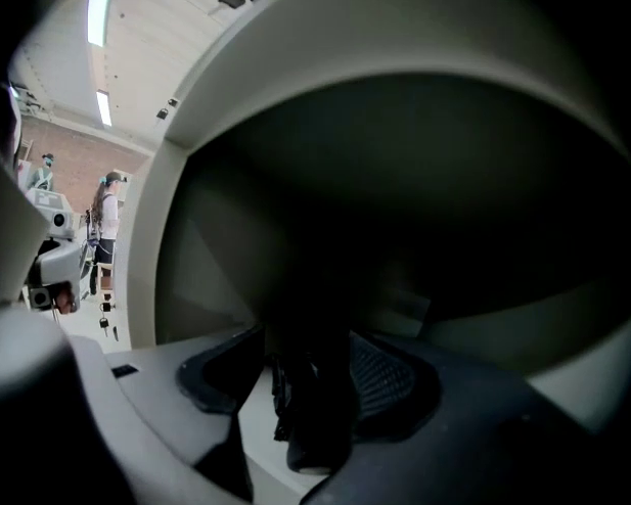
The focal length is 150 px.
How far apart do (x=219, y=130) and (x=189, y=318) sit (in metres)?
0.173

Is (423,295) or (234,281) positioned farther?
(423,295)

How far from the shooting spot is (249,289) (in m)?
0.198

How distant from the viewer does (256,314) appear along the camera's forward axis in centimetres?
21.7

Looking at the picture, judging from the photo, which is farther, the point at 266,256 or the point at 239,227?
the point at 266,256

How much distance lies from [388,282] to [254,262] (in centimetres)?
27.5

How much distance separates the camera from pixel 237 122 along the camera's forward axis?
0.060 m

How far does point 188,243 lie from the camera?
0.384 ft

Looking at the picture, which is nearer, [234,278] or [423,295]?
[234,278]

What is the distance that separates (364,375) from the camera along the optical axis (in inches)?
2.72

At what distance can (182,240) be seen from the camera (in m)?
0.111

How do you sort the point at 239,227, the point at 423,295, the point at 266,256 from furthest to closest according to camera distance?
the point at 423,295
the point at 266,256
the point at 239,227

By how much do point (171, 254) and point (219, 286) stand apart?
6.8 cm

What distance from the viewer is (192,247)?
121 mm

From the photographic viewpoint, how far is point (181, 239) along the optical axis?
0.361 ft

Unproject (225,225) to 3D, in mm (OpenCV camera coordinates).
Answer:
(-94, -28, 147)

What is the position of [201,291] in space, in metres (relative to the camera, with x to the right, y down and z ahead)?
(-0.120, 0.042, 0.140)

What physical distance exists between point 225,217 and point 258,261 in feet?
0.249

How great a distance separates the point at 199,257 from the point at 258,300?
0.112 m

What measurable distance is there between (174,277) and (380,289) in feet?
1.149

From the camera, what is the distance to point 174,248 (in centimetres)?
10.6

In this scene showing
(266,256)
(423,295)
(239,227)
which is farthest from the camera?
(423,295)

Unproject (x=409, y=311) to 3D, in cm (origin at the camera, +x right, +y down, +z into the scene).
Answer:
(20.8, 12.9, 29.9)
